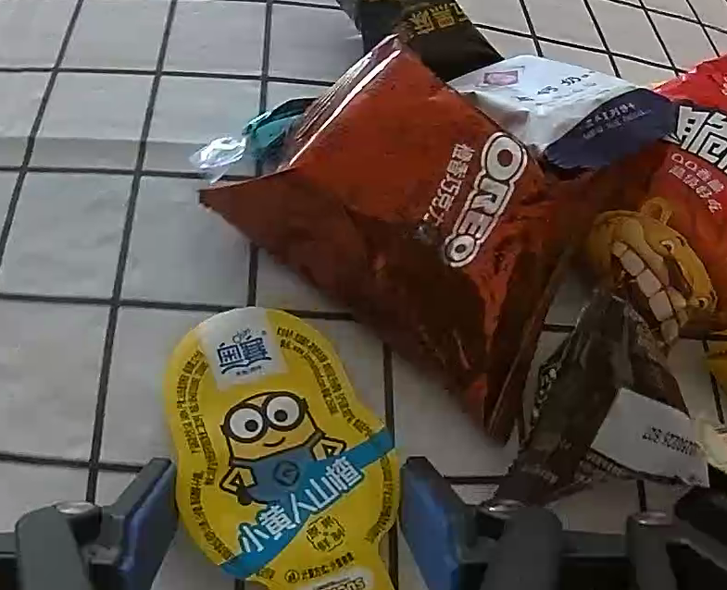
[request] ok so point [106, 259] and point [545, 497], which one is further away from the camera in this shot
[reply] Of point [106, 259] and point [545, 497], the one farther from the camera is point [106, 259].
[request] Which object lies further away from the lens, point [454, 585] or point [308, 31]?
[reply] Of point [454, 585] and point [308, 31], the one sitting further away is point [308, 31].
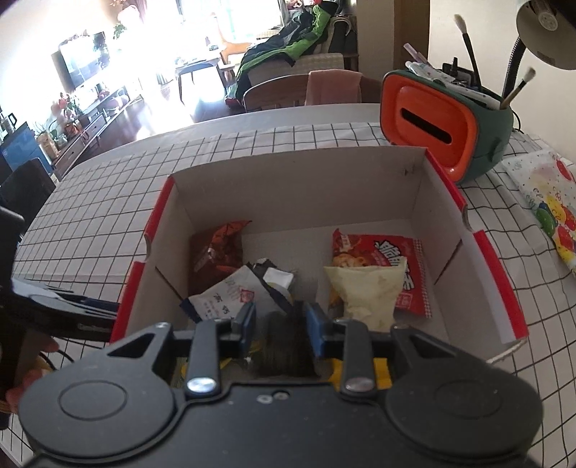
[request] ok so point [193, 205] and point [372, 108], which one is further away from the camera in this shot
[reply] Of point [193, 205] and point [372, 108], the one farther from the camera is point [372, 108].
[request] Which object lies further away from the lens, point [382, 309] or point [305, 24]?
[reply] Of point [382, 309] and point [305, 24], the one sitting further away is point [305, 24].
